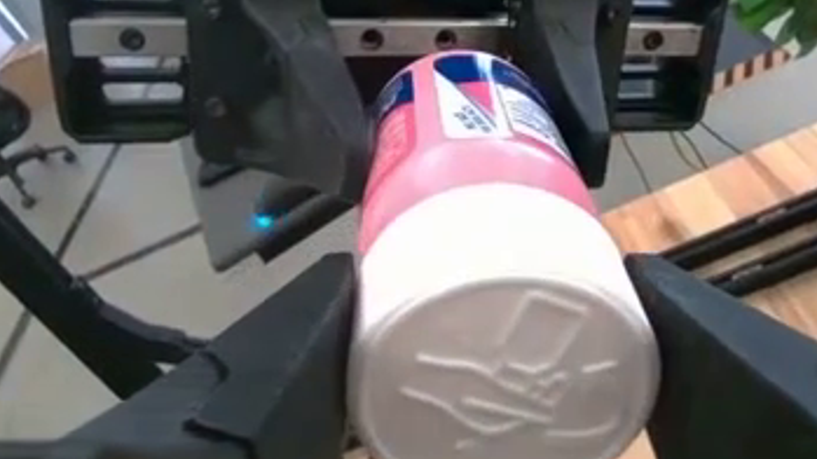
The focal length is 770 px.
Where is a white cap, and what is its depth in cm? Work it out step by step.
Position in the image: (504, 350)
Endpoints: (354, 341), (654, 341)
Size in pixels = 654 - 354 = 300 px
Actual size ~ 3.4 cm
Depth = focal length * actual size / size in pixels = 770 * 3.4 / 300 = 8.7 cm
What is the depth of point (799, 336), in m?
0.079
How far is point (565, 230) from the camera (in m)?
0.091
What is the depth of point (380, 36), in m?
0.210
